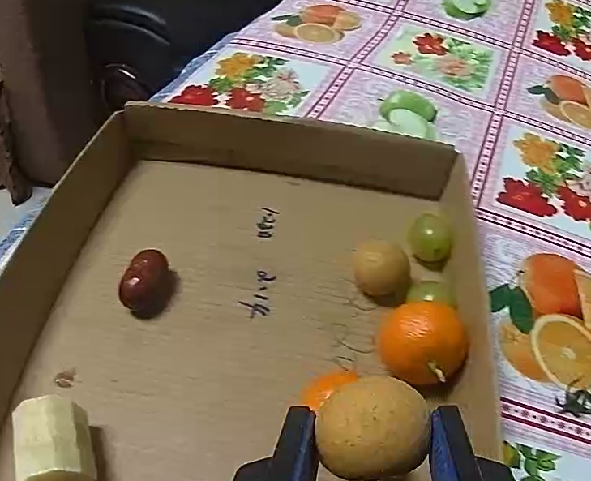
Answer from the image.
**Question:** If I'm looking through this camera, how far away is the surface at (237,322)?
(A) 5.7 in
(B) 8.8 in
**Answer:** B

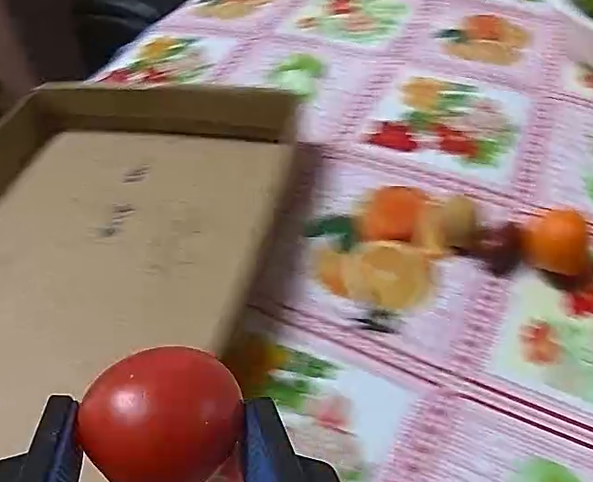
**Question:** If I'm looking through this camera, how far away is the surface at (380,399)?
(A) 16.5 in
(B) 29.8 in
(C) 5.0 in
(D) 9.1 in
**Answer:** D

